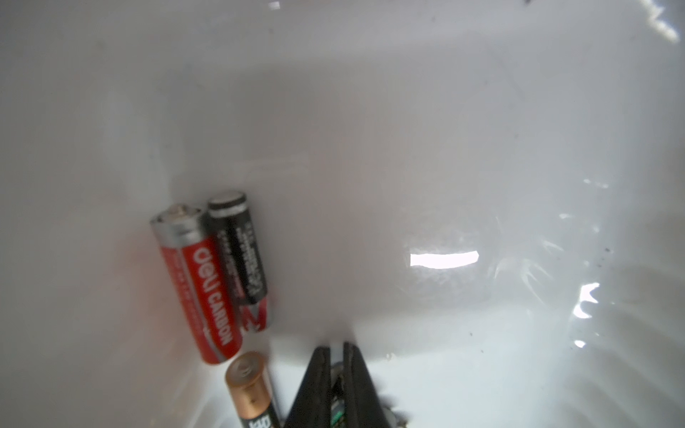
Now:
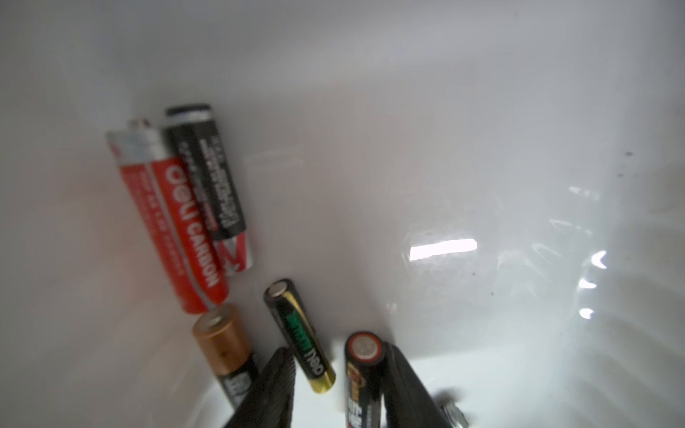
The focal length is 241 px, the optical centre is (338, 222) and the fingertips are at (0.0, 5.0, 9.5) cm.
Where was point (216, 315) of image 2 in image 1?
[244, 367]
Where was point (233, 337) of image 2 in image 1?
[261, 386]
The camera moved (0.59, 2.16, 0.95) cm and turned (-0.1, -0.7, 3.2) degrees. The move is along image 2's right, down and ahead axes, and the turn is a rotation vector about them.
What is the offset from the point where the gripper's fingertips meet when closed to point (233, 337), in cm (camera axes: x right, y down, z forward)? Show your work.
In image 1: (261, 386)
Lens distortion: small, but non-square pixels can throw off triangulation
Depth: about 8.0 cm
Right of the camera: about -3.5 cm
Down from the camera: about 3.6 cm
Offset = (right, down, depth) - fingertips = (-3.5, 3.6, 8.0) - (0.0, 5.0, 9.5) = (-3.5, -1.4, -1.5) cm
Between the fingers? no
